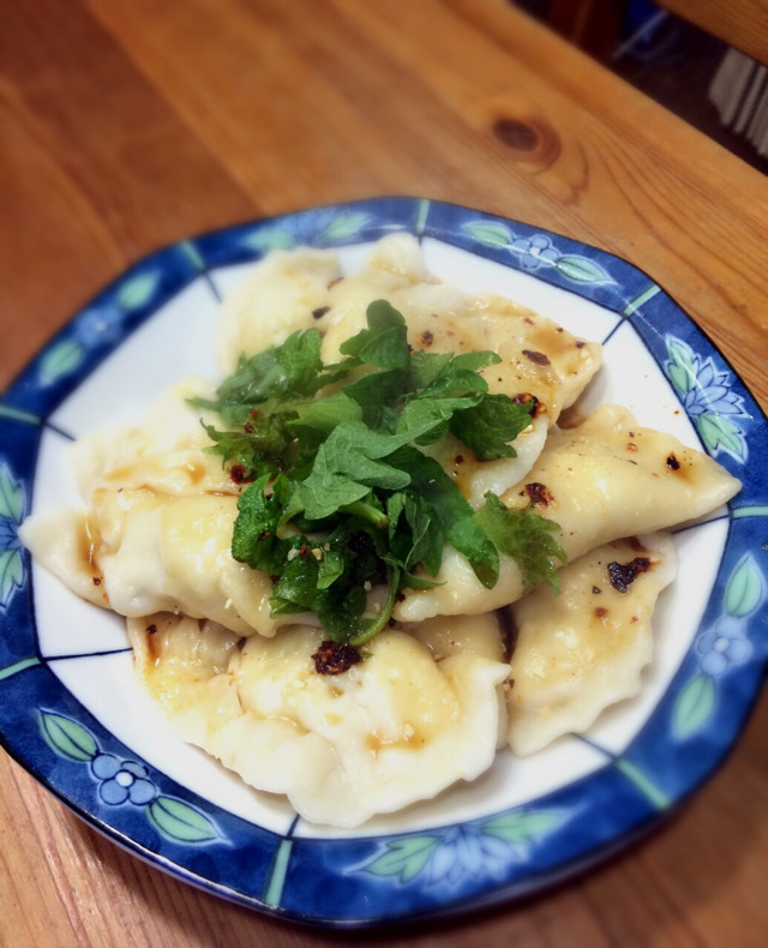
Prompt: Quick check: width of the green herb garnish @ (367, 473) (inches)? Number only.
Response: 2.8

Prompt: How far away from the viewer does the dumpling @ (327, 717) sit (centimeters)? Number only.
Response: 29.9

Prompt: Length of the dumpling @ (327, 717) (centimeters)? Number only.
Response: 8.9

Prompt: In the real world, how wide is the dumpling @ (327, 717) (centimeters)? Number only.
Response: 4.7

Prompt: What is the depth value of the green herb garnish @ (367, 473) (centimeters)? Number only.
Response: 28.5

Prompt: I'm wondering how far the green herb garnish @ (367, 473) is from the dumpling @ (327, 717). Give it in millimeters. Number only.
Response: 62

